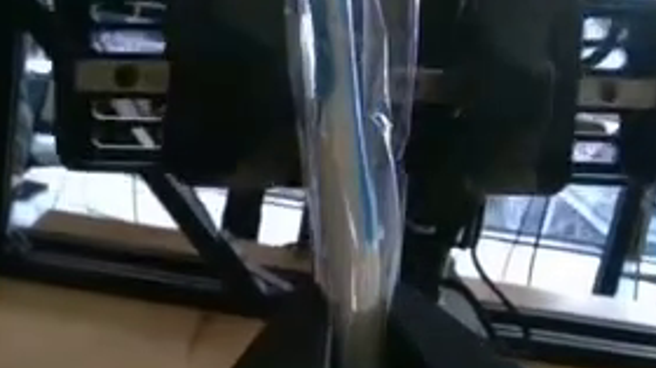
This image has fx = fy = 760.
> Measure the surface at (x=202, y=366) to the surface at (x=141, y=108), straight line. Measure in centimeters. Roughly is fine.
35
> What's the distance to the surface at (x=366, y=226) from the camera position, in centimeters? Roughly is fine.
10
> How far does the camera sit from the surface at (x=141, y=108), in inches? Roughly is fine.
9
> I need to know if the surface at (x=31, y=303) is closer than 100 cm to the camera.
Yes.
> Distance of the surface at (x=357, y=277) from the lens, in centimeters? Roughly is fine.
10
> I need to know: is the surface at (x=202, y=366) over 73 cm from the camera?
No.
